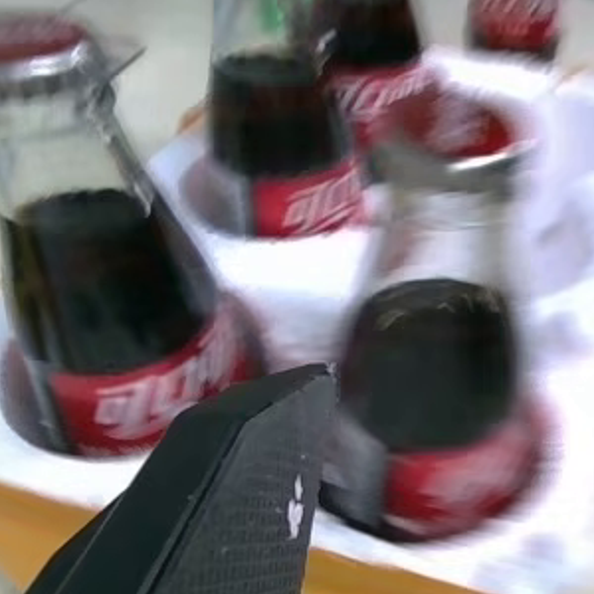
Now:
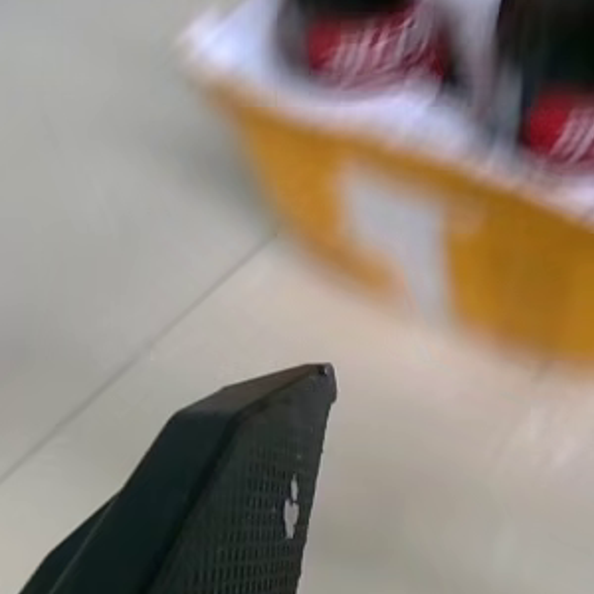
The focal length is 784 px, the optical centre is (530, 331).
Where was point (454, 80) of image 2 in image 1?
hidden
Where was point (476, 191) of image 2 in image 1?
[332, 565]
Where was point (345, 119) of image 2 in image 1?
hidden
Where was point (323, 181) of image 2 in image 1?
hidden
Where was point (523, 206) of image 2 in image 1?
[398, 579]
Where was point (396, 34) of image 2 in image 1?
[194, 364]
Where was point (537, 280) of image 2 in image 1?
out of view
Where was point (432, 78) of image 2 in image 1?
hidden
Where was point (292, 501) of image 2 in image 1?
on the gripper
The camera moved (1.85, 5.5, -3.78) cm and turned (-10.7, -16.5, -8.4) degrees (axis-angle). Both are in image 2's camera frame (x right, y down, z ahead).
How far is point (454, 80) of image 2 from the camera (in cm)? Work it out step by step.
Same point in image 1: hidden, so can't triangulate
Depth by eye ≈ 24.8 cm
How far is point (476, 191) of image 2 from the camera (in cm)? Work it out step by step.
Same point in image 1: (332, 565)
Lens distortion: small
Without the rotation = (332, 565) rotated by (10.7, 16.5, 8.4) degrees = (545, 394)
Parallax in y = 394 - 191 = 203 px
Pixels from centre = 394 - 331 = 63 px
Depth = (focal length × move down - pixels from centre × move ahead) / parallax = (784 × 5.5 - 63 × (-3.78)) / 203 = (4312 - (-238.14)) / 203 = 4550.14 / 203 = 22.4 cm
